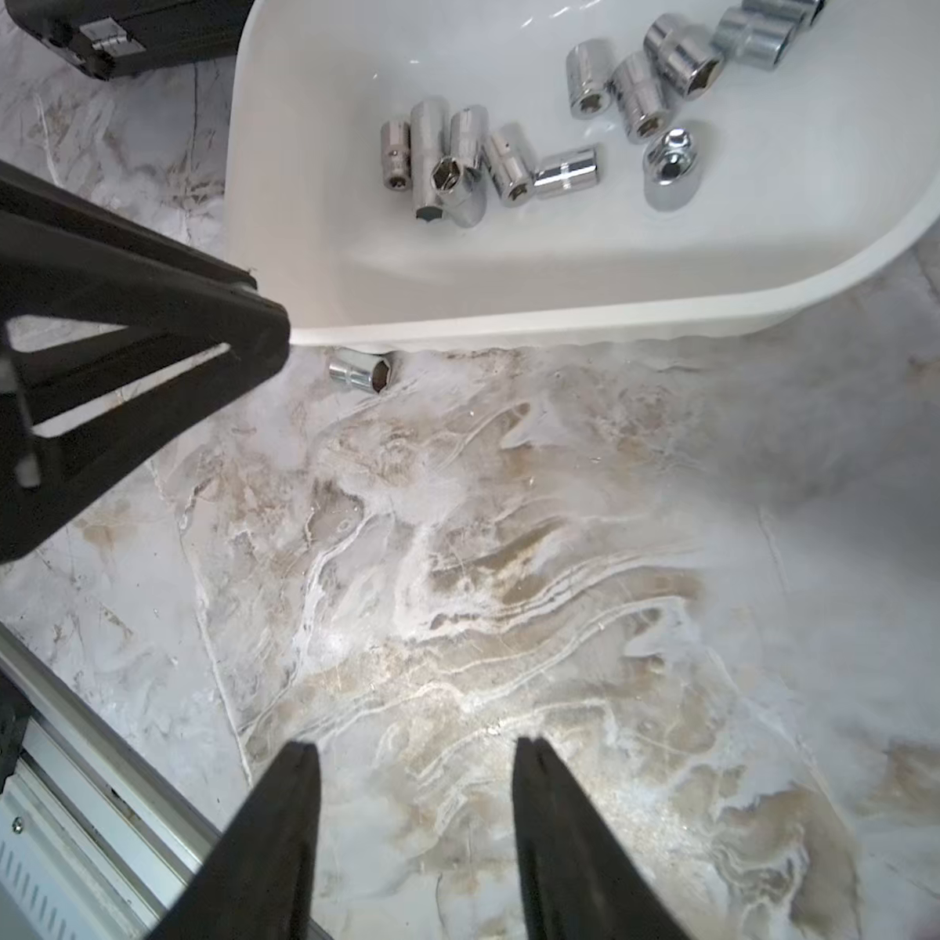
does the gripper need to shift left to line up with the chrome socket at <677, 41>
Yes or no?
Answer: no
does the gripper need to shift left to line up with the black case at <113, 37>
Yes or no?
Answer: yes
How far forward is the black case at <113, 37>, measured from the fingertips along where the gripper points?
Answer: 0.331 metres
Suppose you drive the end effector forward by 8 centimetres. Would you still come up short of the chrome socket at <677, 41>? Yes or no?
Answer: yes
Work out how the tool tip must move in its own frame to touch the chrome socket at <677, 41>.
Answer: 0.097 metres right, 0.134 metres up and 0.185 metres forward
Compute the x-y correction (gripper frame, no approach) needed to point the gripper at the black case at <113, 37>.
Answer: 0.189 metres left and 0.163 metres up
